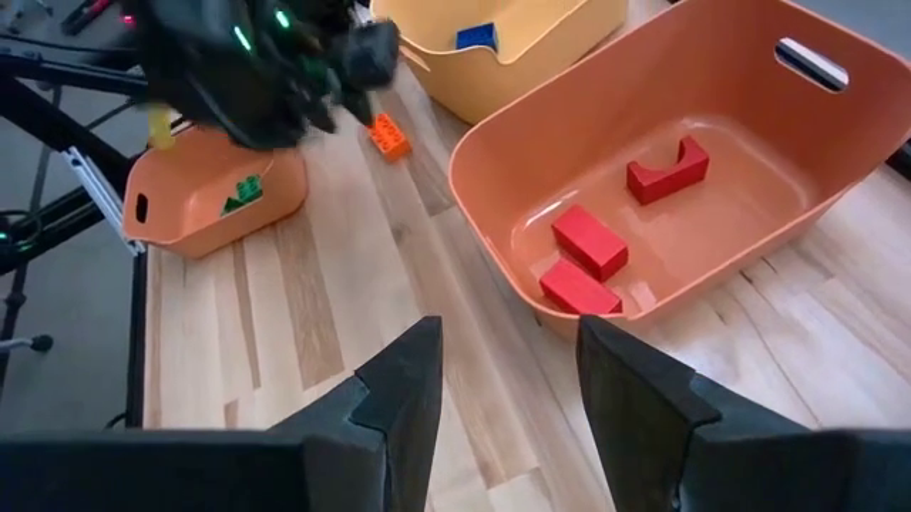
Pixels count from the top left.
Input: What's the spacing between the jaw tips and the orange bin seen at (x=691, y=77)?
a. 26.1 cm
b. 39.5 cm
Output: b.
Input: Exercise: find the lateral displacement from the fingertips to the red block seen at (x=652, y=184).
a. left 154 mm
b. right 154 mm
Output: b.
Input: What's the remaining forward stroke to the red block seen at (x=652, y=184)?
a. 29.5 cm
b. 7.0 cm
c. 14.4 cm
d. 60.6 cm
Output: a.
